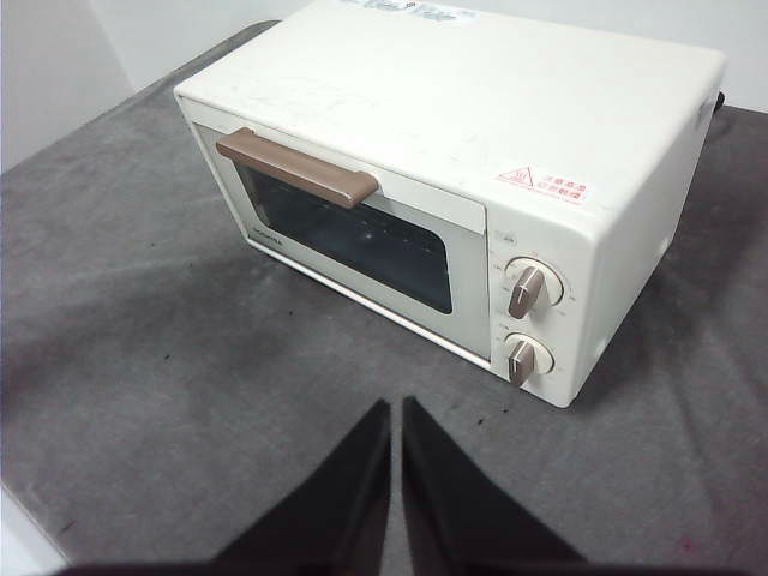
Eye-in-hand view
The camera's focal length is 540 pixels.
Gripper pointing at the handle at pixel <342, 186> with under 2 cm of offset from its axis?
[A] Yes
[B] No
B
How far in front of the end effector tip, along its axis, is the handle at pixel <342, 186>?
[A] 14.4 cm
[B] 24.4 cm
B
